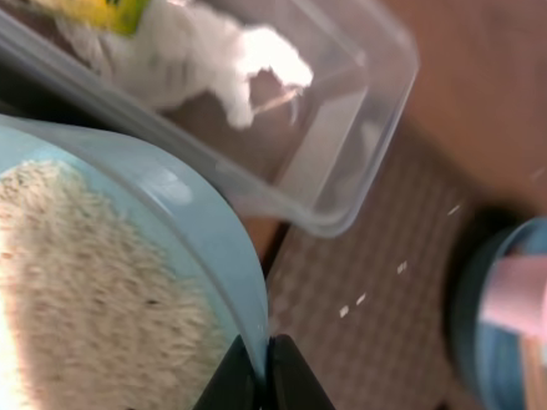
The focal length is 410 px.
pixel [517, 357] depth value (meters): 0.43
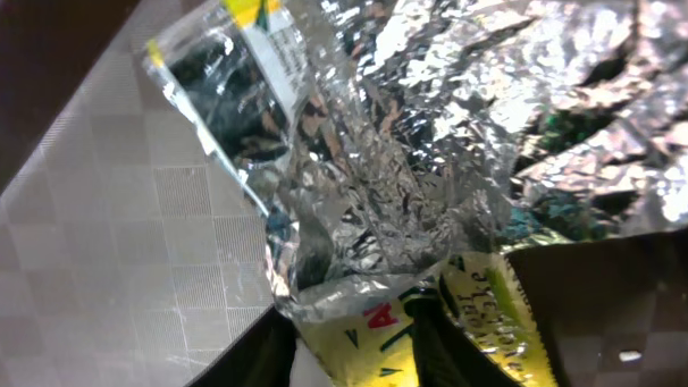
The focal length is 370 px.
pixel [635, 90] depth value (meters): 0.07
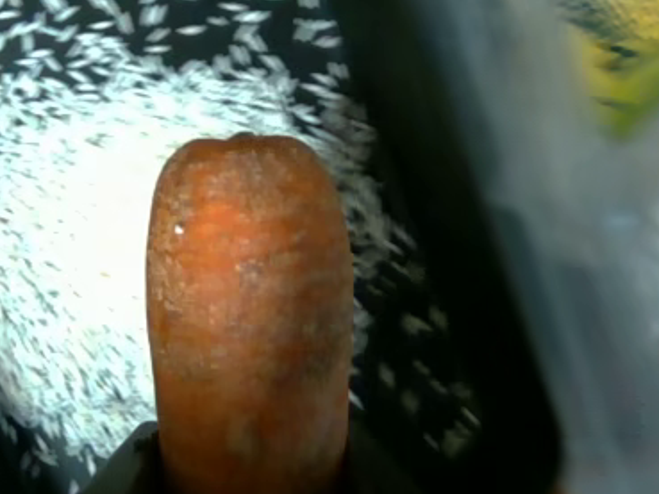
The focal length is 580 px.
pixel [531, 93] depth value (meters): 0.22
